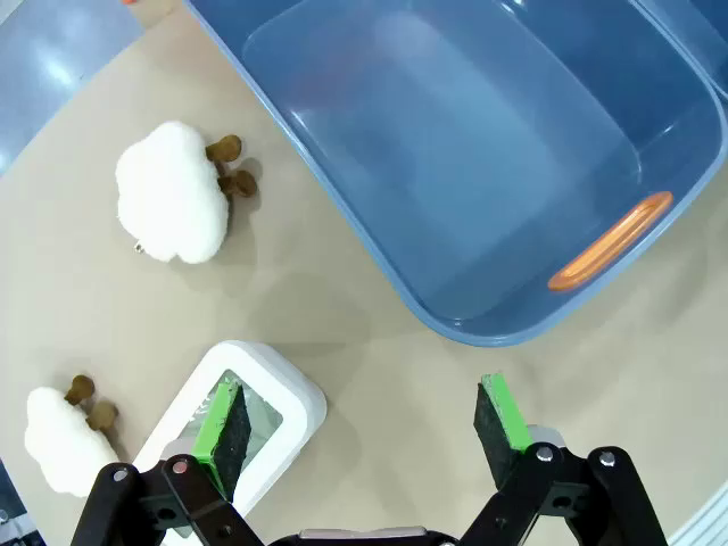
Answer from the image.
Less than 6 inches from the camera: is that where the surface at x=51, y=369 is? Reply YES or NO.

NO

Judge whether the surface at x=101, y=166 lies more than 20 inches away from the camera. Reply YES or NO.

NO

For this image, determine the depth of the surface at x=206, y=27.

About 7 inches

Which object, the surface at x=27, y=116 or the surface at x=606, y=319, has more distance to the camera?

The surface at x=27, y=116

